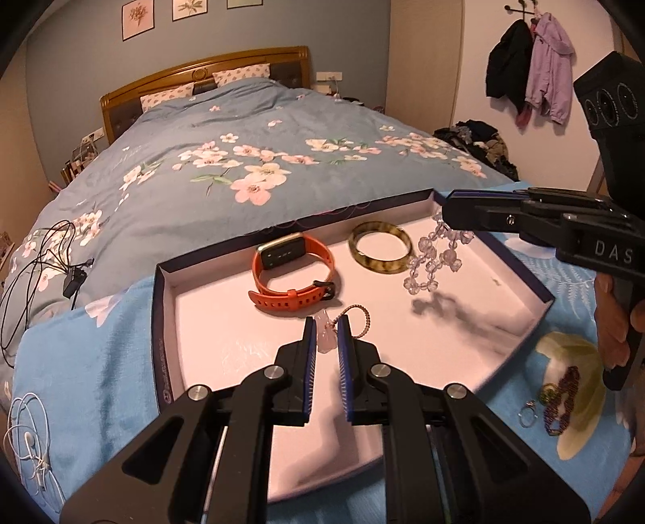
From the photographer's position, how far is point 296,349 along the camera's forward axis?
0.307 feet

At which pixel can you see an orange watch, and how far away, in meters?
[294,274], 0.209 meters

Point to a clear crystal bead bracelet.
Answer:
(433, 262)

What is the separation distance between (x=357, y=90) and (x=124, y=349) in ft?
8.585

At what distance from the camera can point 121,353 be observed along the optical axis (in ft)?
0.458

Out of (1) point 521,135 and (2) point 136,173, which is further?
(1) point 521,135

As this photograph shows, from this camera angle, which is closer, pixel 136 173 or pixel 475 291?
pixel 475 291

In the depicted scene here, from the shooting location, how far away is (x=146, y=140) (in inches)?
34.62

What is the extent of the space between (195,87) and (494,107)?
2171 mm

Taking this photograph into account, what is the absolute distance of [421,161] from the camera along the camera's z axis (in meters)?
0.616

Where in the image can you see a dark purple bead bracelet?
[562, 399]

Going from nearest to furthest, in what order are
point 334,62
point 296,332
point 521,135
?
point 296,332 < point 521,135 < point 334,62

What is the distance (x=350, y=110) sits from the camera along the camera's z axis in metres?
1.043

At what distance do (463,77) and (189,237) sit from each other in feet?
6.709

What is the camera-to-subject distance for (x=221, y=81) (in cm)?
137.5

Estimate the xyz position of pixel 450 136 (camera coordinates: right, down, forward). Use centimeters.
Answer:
(85.2, -84.2, 137.7)

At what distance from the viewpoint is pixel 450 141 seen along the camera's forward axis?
1389 millimetres

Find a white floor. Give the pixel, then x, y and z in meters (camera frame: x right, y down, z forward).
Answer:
(476, 290), at (0.139, 0.028, 0.197)

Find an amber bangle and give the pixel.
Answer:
[381, 252]

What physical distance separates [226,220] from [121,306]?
227 mm

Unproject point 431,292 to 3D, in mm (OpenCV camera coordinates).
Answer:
(90, 27, 197)

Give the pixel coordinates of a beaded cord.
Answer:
[359,319]

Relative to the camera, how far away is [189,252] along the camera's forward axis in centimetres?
18.6
